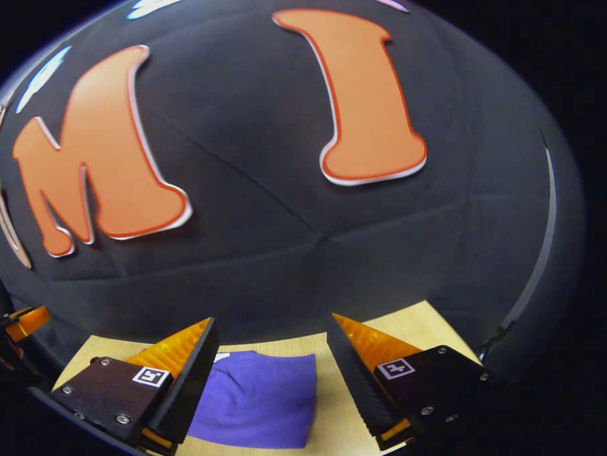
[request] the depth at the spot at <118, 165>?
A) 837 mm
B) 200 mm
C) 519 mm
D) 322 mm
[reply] B
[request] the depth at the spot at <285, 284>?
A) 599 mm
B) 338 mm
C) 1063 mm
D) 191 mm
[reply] B
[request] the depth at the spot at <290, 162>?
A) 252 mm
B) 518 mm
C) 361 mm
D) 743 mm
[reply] A
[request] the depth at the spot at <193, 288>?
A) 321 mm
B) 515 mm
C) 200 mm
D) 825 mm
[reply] A
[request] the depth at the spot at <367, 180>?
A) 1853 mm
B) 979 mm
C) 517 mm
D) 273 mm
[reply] D
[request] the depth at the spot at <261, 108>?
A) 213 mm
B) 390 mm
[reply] A
